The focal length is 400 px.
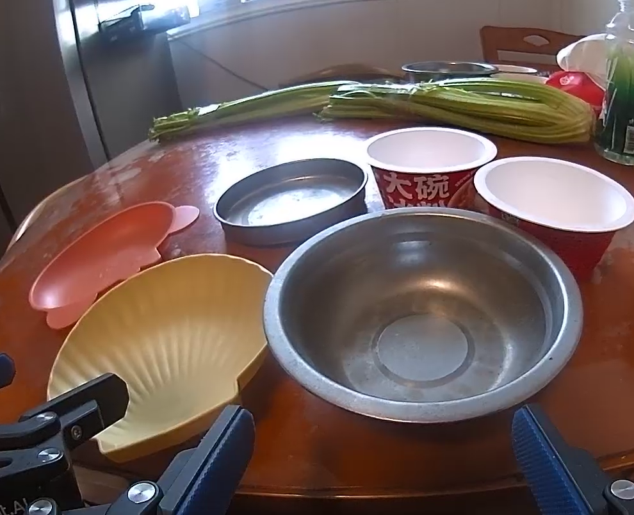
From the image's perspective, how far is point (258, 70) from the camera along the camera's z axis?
4.657ft

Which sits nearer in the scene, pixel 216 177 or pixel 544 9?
pixel 216 177

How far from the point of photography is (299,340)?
173 millimetres

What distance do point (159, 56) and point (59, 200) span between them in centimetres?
95.3

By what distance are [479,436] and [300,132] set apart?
20.24 inches

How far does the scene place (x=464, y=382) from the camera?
6.76 inches

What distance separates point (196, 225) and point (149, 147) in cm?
46.1

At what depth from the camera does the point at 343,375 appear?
0.614 feet

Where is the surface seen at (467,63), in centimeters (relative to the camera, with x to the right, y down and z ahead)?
(26.2, -37.3, 64.0)

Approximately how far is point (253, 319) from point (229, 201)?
18.5cm

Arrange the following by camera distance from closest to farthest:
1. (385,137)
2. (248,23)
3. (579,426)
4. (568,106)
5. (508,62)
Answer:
1. (579,426)
2. (385,137)
3. (568,106)
4. (508,62)
5. (248,23)

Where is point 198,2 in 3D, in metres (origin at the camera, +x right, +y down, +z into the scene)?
(-0.514, -1.015, 1.293)

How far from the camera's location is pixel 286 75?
1430mm

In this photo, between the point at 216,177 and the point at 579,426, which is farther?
the point at 216,177

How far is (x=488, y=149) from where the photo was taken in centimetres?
27.8

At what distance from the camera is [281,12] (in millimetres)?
1290

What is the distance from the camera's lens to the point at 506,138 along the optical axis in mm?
447

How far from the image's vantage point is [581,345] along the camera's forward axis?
173 mm

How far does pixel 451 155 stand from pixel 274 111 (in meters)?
0.425

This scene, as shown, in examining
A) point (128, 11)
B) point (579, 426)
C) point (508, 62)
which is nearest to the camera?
point (579, 426)

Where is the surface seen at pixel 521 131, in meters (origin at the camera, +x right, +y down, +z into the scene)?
(0.244, -0.163, 0.424)

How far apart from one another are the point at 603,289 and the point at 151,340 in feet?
0.958
